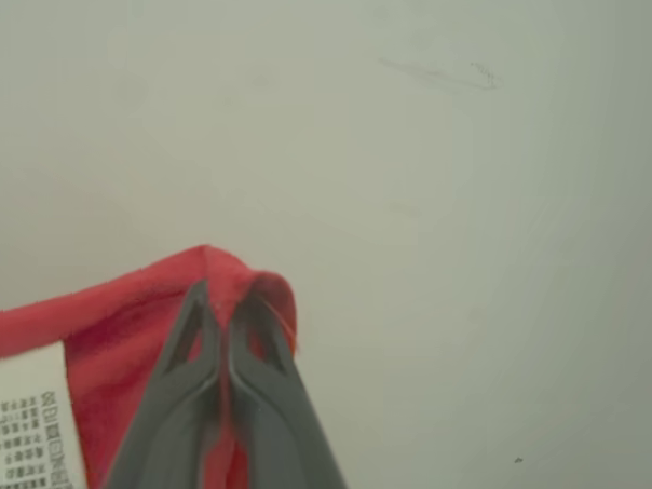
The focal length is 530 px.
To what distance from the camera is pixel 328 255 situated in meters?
0.47

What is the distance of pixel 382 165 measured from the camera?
481mm

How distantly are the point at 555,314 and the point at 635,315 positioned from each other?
6.8 cm

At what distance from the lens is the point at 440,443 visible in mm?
482

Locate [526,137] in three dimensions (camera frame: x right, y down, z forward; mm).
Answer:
(167, -90, 484)

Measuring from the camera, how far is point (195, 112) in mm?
492

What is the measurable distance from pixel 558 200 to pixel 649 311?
12.0 centimetres

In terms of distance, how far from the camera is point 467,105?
486 millimetres

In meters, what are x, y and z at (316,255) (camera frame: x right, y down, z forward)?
(-0.009, 0.009, 0.471)

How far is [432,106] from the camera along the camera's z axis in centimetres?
48.5

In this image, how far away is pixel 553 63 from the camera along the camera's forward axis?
19.25 inches

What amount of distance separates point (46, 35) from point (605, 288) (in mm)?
559

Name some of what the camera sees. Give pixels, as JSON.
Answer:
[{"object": "care label", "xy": [19, 432]}]

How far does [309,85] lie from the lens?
486mm

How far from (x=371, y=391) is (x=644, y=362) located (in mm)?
225
